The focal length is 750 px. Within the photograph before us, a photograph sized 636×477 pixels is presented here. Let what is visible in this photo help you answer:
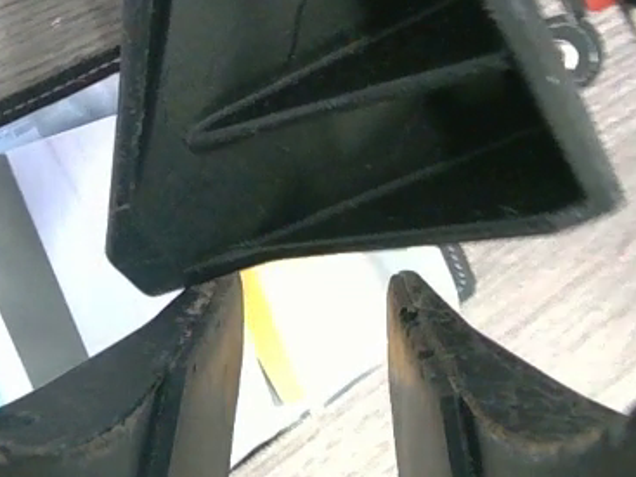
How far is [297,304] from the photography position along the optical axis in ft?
0.599

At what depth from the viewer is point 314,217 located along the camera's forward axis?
112mm

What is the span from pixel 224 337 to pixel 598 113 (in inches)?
6.53

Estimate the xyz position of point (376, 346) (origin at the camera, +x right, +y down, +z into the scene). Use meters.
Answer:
(0.015, 0.027, 0.195)

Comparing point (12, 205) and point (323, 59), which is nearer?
point (323, 59)

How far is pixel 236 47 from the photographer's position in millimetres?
100

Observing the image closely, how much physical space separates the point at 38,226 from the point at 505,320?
13.8 cm

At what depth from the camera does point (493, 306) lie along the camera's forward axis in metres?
0.225

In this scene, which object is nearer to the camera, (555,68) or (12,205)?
(555,68)

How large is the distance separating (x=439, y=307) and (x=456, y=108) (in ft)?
0.114

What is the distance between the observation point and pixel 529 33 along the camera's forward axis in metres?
0.073

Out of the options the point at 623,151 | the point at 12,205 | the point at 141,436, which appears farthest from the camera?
the point at 623,151

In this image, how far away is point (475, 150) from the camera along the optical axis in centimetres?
10.0

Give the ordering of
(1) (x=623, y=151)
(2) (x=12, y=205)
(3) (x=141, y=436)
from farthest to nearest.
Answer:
(1) (x=623, y=151) → (2) (x=12, y=205) → (3) (x=141, y=436)

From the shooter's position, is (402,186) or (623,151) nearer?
(402,186)

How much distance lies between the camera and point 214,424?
11.2 cm

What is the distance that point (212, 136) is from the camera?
10.8 cm

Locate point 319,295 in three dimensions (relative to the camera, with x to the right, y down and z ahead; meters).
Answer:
(0.000, 0.014, 0.185)

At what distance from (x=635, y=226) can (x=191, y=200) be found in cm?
18.4

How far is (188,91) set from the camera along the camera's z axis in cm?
10.7

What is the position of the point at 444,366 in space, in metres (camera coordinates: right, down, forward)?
(0.016, 0.016, 0.093)

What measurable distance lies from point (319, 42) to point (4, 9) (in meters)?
0.094

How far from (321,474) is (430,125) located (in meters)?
0.131
